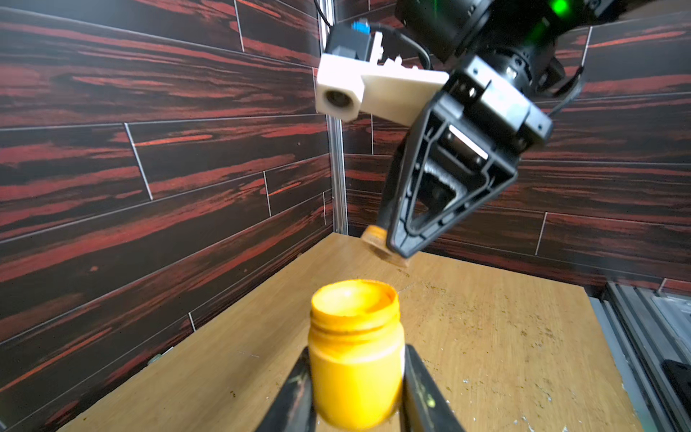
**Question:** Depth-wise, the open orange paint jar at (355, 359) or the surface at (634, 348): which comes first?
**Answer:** open orange paint jar at (355, 359)

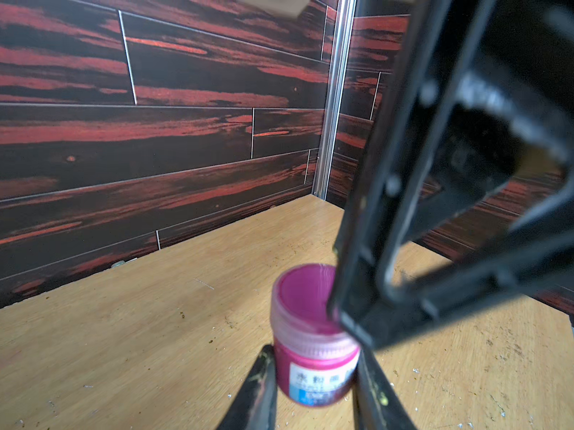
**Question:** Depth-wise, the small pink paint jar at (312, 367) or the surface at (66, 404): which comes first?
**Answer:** small pink paint jar at (312, 367)

